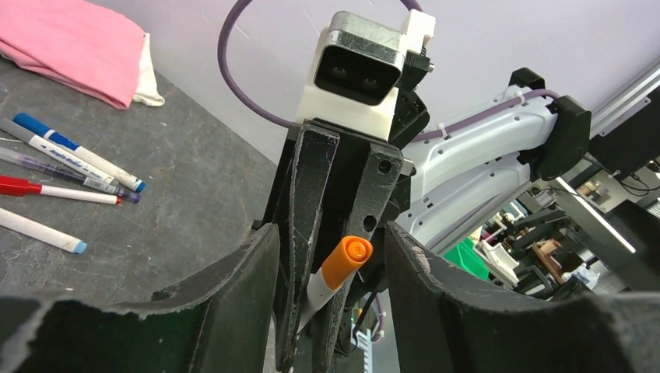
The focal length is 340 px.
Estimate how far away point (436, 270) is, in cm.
9.0
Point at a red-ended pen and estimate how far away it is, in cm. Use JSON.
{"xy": [17, 186], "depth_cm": 30.8}
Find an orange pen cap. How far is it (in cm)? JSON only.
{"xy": [349, 256], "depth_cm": 12.3}
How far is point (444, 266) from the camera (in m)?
0.093
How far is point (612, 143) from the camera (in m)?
0.782
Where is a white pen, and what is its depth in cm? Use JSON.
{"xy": [10, 127], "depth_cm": 34.8}
